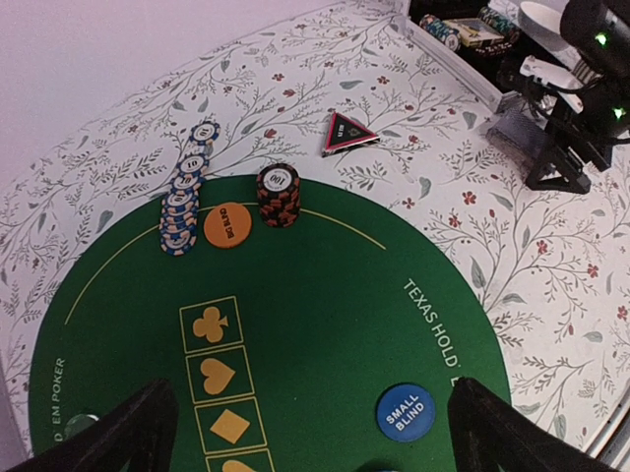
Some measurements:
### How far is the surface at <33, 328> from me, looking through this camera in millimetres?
283 mm

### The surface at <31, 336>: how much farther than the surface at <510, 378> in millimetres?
37 mm

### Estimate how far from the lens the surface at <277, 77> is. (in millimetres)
423 mm

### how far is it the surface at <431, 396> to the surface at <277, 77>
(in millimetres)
417 mm

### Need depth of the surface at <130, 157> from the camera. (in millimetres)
378 mm

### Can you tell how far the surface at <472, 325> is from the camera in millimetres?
264 mm

